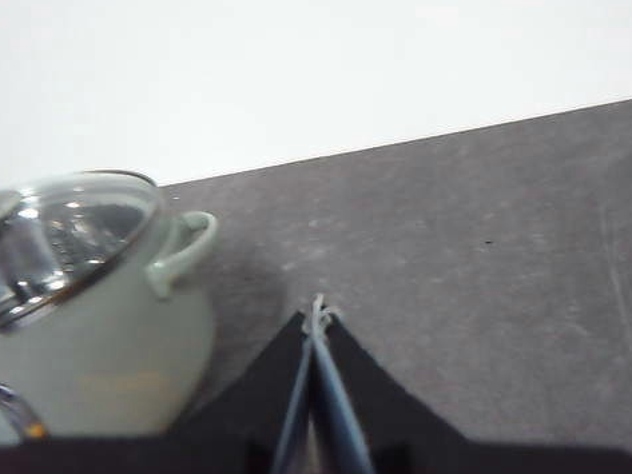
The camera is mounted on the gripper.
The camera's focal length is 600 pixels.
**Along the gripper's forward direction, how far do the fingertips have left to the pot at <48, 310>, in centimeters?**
16.2

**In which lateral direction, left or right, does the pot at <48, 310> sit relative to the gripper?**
left

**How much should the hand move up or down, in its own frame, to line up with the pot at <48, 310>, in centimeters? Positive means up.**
-9.3

